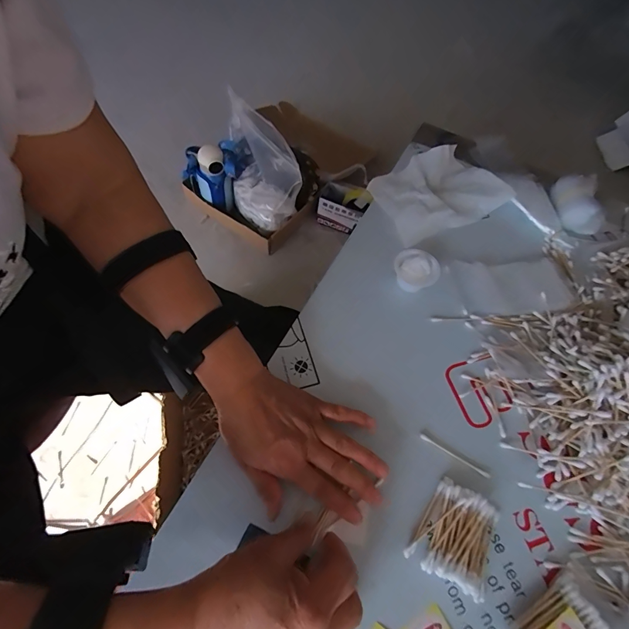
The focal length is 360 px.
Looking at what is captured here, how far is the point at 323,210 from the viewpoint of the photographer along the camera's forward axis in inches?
40.77

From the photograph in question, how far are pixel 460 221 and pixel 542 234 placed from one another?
11.7cm

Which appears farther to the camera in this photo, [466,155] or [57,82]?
[466,155]

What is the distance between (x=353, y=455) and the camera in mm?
324

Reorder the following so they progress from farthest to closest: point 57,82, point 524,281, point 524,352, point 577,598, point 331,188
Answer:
point 331,188 > point 524,281 > point 524,352 > point 577,598 > point 57,82

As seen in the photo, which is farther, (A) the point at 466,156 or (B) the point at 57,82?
(A) the point at 466,156

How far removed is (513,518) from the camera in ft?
1.10

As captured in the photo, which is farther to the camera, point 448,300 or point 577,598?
point 448,300

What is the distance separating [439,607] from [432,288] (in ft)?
1.02

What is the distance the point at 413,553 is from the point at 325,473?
0.338 ft

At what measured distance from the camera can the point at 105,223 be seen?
278 mm

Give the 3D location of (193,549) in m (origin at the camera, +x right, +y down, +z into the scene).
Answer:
(-0.103, 0.198, 0.303)

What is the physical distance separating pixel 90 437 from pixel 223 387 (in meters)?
0.60

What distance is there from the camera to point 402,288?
44.5 cm

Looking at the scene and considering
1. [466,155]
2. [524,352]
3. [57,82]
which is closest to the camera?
[57,82]

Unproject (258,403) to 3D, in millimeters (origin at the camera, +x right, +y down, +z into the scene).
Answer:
(-50, 79, 322)

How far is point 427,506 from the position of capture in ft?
1.09

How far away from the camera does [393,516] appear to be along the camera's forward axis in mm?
327

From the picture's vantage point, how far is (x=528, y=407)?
373 millimetres

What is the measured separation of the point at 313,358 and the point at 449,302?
182mm

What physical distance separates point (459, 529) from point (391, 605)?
85 millimetres

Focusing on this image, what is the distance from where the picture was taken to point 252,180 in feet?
3.17

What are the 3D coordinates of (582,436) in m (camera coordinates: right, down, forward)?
(0.259, 0.117, 0.346)
